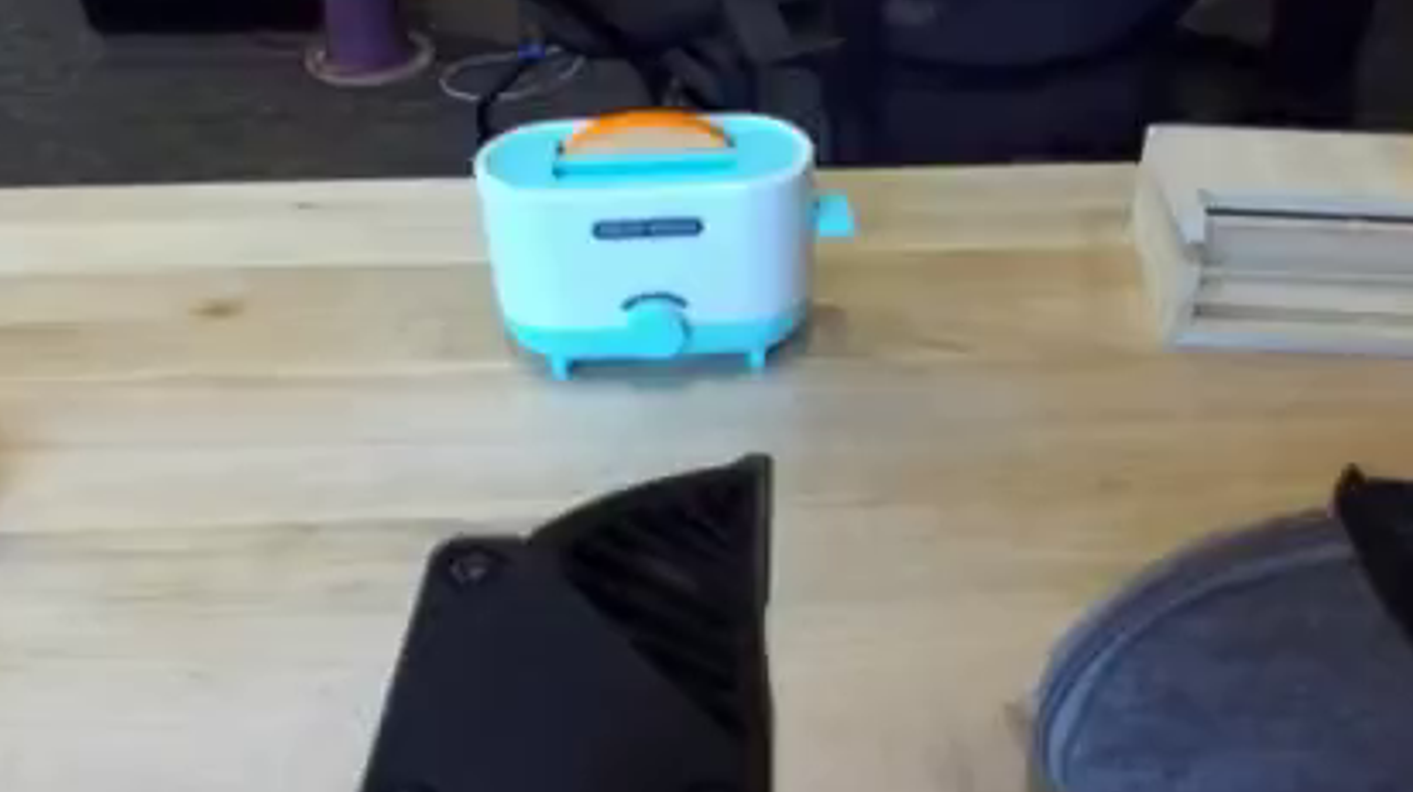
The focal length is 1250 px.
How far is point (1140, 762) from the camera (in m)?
0.330
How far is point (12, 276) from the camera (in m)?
0.594
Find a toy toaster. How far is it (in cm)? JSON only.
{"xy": [660, 214], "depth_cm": 49.3}
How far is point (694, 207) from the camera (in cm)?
49.3
